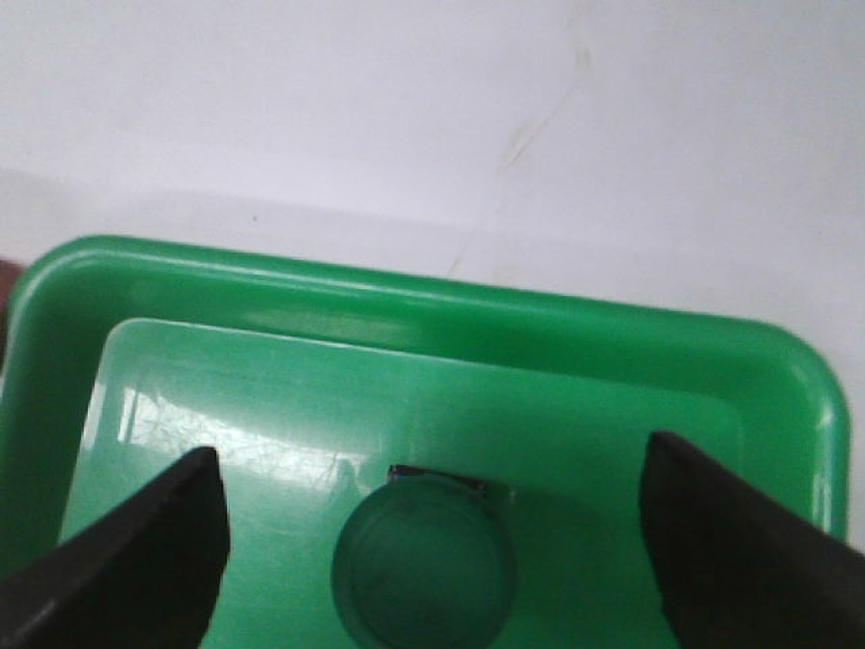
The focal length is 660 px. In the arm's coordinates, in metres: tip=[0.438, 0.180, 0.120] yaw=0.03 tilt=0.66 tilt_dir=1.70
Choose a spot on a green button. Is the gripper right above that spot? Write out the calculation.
Green button: at (425, 575)
Spot straight below the gripper: (448, 492)
Error right in the image ≈ -0.004 m
Error up in the image ≈ -0.015 m
Image right, in the arm's axes = (cos(yaw), sin(yaw)) = (cos(0.03), sin(0.03)) = (1.000, 0.030)
Image up, in the arm's axes = (-sin(yaw), cos(yaw)) = (-0.030, 1.000)
Move = error right * image right + error up * image up = -0.004 * (1.000, 0.030) + (-0.015) * (-0.030, 1.000) = (-0.004, -0.015) m
Goal = tip + move = (0.438, 0.180) + (-0.004, -0.015) = (0.434, 0.165) m
Distance to move = sqrt((-0.004)^2 + (-0.015)^2) = 0.016 m
Lined up (within 0.02 m)? 0.016 < 0.02, so yes
